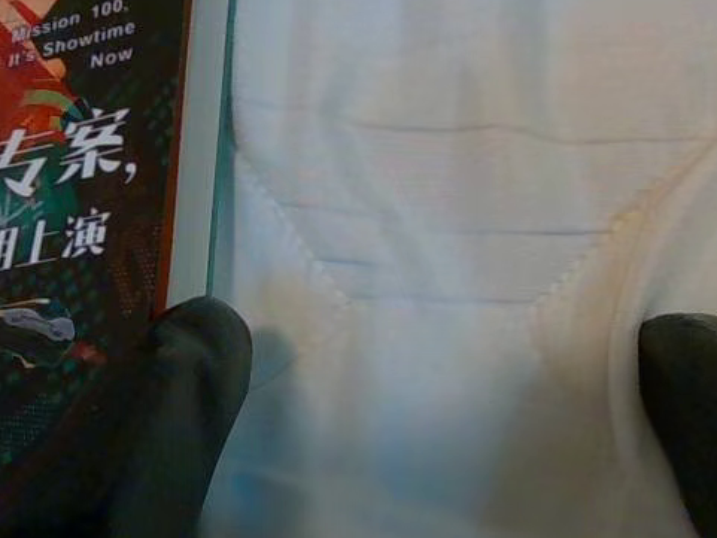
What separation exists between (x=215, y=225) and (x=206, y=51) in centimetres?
3.8

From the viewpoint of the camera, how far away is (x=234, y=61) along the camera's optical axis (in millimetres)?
138

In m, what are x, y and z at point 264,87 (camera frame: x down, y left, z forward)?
(-0.040, 0.020, 0.135)

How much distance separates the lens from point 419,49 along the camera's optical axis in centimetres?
12.8

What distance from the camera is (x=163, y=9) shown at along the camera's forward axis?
0.136 metres

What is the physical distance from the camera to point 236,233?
128mm

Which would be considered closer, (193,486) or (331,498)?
(193,486)

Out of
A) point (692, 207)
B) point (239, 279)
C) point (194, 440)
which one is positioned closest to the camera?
point (194, 440)

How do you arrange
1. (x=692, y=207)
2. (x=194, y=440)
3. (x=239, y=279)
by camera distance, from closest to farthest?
(x=194, y=440), (x=692, y=207), (x=239, y=279)

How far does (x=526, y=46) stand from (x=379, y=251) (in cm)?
5.0

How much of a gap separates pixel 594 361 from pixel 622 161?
3.8 centimetres

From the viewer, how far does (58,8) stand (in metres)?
0.149

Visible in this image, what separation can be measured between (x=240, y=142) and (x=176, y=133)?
14 millimetres

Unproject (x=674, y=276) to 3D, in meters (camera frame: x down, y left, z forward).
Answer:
(0.001, -0.053, 0.098)

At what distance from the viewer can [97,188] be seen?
0.414 feet

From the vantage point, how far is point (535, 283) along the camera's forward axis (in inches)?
4.13

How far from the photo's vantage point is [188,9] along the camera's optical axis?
0.440 feet

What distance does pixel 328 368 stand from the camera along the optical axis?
0.111 metres

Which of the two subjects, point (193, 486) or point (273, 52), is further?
point (273, 52)

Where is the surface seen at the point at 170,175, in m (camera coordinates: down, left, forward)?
(-0.018, 0.036, 0.121)

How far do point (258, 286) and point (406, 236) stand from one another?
1.24 inches

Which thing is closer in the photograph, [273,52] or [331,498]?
[331,498]

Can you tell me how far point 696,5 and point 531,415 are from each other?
8.2 cm
